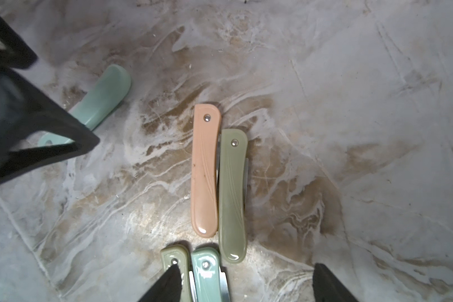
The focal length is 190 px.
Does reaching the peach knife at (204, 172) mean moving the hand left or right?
left
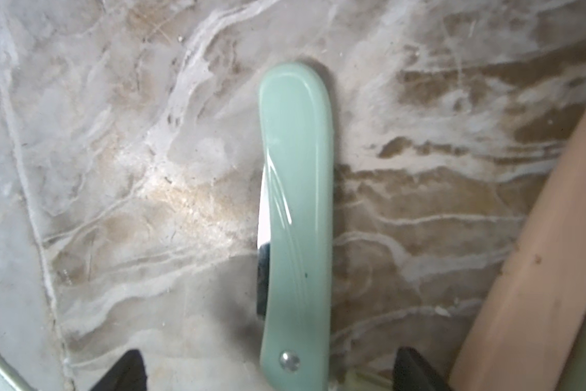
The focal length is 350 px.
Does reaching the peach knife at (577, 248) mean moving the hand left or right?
right
